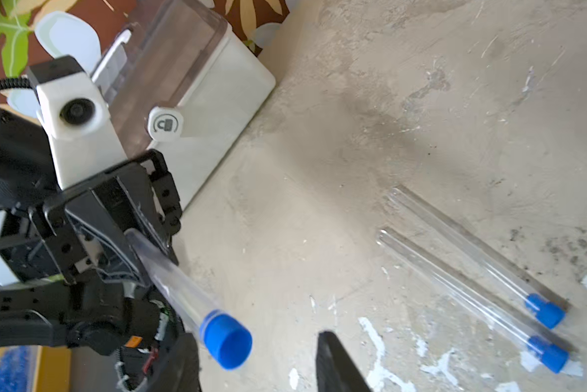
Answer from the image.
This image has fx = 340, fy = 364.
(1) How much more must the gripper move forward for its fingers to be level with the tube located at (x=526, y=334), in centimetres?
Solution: About 10.8 centimetres
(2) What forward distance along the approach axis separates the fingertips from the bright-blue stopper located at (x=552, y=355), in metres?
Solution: About 0.087 metres
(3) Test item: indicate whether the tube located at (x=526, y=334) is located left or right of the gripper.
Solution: Right
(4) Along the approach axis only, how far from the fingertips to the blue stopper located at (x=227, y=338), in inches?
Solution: About 0.9 inches
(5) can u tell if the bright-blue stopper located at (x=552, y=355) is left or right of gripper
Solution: Right
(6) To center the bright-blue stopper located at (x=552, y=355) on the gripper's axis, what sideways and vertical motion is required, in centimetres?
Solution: Right: 20.2 centimetres, then down: 12.4 centimetres
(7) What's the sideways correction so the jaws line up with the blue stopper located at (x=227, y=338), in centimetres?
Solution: Left: 1.1 centimetres
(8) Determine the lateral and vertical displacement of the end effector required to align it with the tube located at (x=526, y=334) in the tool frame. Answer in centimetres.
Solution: Right: 20.1 centimetres, then down: 13.1 centimetres
